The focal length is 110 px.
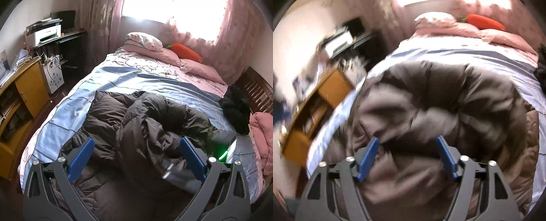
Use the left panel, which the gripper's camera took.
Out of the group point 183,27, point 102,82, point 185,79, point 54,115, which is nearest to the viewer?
point 54,115

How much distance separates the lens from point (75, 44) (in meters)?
1.145

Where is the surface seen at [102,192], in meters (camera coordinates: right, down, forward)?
(-0.089, 0.217, 0.197)

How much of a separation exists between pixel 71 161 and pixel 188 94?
71.5 centimetres

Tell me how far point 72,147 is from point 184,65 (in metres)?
1.167

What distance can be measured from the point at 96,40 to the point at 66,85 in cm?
76.0

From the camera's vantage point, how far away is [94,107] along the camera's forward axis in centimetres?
31.9

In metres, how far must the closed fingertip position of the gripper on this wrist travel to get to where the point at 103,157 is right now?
0.171

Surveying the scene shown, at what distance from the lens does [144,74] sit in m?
0.680

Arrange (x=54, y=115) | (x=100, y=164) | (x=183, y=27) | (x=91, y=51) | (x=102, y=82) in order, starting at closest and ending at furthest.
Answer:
(x=100, y=164), (x=54, y=115), (x=102, y=82), (x=183, y=27), (x=91, y=51)

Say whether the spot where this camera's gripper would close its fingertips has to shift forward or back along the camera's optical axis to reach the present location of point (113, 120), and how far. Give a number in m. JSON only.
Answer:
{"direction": "forward", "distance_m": 0.160}

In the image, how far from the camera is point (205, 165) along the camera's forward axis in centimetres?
6.9

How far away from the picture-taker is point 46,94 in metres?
0.876

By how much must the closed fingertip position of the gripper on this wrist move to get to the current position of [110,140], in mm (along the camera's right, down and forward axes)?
(-71, 53, 141)

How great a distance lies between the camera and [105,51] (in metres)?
1.283

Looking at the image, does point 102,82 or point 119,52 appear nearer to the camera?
point 102,82

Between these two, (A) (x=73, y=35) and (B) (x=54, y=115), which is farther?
(A) (x=73, y=35)

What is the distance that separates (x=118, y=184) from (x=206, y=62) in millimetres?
1681

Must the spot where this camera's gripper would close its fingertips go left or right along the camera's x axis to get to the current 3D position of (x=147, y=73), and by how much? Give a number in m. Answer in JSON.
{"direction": "right", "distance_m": 0.074}

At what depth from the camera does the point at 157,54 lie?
0.983 metres

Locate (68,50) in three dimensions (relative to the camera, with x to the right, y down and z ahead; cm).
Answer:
(-105.4, -90.2, 117.9)

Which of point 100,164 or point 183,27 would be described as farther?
point 183,27

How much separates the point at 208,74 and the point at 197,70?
198 mm

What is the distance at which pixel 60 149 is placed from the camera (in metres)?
0.267

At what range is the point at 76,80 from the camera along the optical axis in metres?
1.337

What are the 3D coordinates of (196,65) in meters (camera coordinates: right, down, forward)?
(0.672, -0.485, 0.972)

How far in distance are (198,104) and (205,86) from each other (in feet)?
1.291
